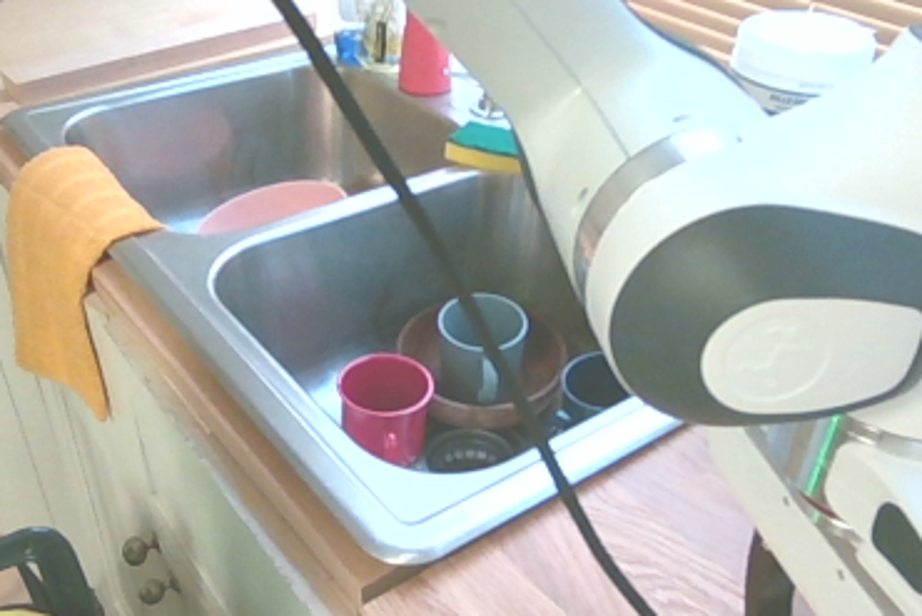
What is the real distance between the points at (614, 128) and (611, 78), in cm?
3.2
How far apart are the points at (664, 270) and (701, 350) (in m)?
0.027
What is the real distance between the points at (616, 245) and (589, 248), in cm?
2.0
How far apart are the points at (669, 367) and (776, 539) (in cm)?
19.7
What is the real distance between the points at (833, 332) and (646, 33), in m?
0.148
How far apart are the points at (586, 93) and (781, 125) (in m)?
0.087
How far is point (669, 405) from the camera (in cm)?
32.2
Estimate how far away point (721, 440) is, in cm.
50.6
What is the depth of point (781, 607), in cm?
50.0
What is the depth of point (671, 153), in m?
0.324
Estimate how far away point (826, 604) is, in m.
0.428
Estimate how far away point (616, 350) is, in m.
0.319
